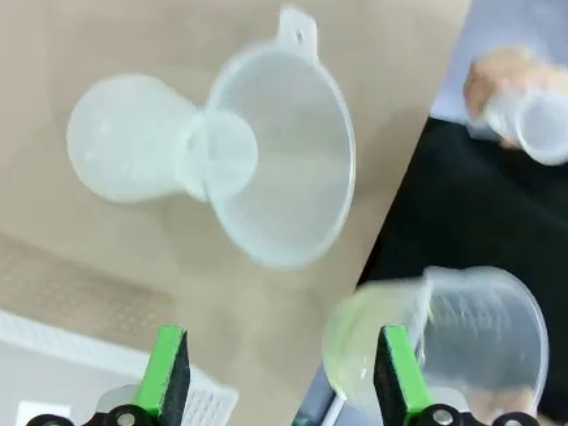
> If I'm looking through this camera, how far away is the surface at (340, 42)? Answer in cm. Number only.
48.2
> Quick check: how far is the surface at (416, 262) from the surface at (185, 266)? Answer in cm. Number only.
29.1
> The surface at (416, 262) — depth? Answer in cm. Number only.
56.6
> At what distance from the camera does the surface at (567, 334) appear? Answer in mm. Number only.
397
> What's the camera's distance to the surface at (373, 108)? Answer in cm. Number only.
52.8
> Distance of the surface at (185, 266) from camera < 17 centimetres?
no
